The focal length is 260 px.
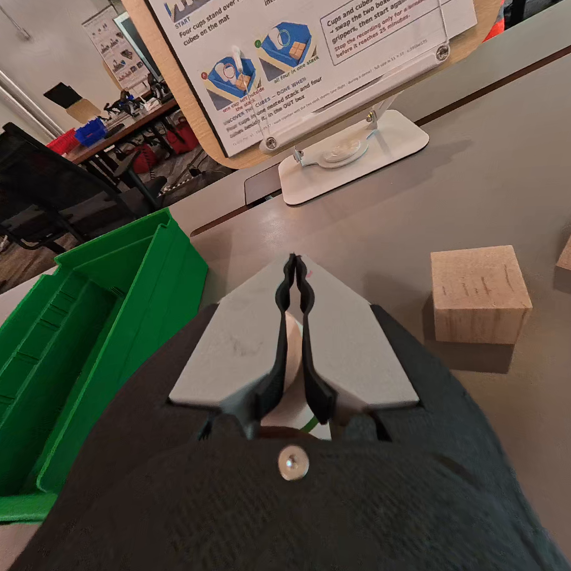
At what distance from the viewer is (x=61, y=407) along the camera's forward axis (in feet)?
1.15

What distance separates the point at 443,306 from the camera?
0.17m

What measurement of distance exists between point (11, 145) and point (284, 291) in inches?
66.17

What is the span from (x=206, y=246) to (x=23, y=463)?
335mm

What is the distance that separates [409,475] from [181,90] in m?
0.36

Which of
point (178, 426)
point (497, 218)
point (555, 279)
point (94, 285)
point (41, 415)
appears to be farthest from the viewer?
point (94, 285)

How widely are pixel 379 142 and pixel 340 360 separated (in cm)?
43.0

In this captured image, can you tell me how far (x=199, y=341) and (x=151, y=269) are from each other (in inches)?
9.10

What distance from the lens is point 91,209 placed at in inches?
59.36

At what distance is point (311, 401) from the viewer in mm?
77

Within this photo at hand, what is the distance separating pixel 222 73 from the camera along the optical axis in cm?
27.4

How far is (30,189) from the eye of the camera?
4.573 ft

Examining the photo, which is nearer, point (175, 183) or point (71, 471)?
point (71, 471)

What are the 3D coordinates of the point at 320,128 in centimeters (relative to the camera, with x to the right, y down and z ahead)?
(4.1, -17.9, 29.4)

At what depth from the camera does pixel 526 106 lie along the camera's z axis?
12.46 inches

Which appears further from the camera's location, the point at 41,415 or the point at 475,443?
the point at 41,415

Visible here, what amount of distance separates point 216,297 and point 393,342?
303 mm

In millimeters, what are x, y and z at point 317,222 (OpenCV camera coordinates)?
(45, -87, 358)

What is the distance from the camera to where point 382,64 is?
263 millimetres

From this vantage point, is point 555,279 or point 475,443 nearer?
point 475,443

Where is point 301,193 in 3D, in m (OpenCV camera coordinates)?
(0.026, -0.145, 0.409)

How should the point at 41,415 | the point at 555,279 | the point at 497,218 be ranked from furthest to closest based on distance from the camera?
the point at 41,415
the point at 497,218
the point at 555,279

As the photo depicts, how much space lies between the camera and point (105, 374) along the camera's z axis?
209mm
